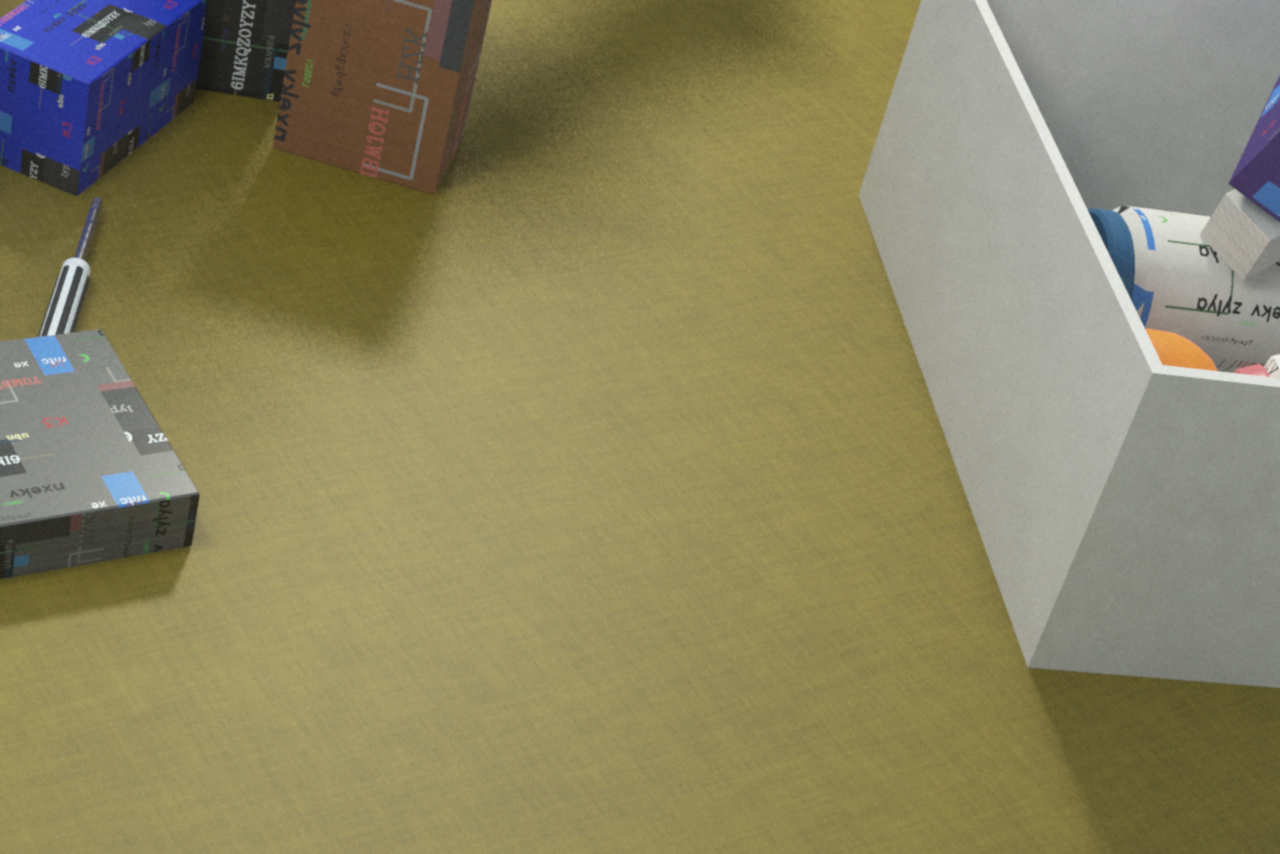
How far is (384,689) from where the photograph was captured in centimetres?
106.1

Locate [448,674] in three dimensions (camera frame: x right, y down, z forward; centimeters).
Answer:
(-8.1, 10.5, 107.7)

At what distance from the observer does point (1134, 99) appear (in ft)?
4.775

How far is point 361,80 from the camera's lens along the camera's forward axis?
134.4 cm

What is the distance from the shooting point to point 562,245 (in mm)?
1365

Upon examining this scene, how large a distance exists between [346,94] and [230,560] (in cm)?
34.1

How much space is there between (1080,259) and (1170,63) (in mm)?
332

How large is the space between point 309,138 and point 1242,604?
1.811 feet

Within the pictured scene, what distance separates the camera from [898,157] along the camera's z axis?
1417mm

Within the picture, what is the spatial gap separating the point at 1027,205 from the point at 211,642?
1.462 feet

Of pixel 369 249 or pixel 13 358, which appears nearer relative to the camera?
pixel 13 358

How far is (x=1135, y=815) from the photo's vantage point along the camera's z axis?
1103 millimetres

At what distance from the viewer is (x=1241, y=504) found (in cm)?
112.2

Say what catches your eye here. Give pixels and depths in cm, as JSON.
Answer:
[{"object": "block", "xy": [1243, 235], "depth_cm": 132.5}]

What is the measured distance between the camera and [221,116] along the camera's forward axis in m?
1.392

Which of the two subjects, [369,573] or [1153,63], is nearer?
[369,573]

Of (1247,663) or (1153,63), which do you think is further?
(1153,63)

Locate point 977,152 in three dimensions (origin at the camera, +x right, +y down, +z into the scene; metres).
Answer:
(0.172, -0.140, 1.297)
